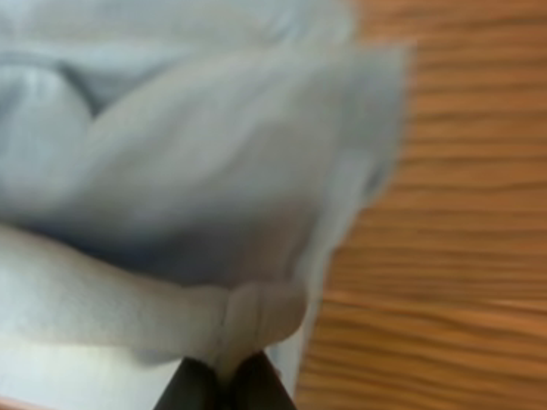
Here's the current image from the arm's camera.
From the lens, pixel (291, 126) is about 7.9 in away.
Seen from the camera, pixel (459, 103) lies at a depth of 8.0 in.
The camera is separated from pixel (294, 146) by 8.0 in.
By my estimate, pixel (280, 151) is 8.0 in from the camera.
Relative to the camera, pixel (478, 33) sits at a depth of 7.9 in.
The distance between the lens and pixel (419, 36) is 7.9 in.
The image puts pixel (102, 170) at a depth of 8.0 in.
